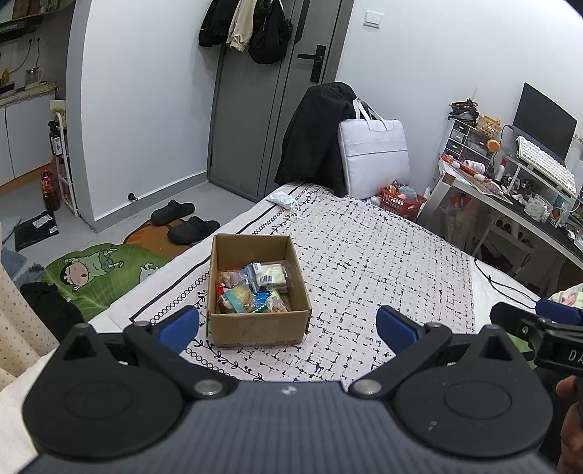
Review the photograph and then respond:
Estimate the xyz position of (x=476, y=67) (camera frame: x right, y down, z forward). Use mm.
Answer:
(839, -782, 792)

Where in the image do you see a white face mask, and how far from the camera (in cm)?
(284, 199), 79.9 cm

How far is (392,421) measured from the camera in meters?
0.046

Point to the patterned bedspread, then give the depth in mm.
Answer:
(382, 262), 680 mm

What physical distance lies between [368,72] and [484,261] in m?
1.087

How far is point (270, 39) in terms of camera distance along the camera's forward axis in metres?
1.118

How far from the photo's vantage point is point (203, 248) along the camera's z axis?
2.008 feet

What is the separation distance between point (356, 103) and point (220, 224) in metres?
0.963

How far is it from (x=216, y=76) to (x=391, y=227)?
1.450 meters

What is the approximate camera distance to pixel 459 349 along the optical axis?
3.04 inches

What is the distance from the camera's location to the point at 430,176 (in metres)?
1.157

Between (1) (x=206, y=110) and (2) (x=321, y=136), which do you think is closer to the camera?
(2) (x=321, y=136)

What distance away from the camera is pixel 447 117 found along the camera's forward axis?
3.247 feet

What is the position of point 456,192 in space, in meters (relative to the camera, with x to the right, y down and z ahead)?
(0.780, -0.235, 1.068)

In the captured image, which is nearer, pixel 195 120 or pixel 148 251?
pixel 148 251

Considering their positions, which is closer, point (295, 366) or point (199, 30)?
point (295, 366)

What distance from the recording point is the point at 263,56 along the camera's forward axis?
1.198 metres

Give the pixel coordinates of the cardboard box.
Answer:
(254, 288)

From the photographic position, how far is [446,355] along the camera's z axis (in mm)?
79

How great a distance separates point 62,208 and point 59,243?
1.250 feet
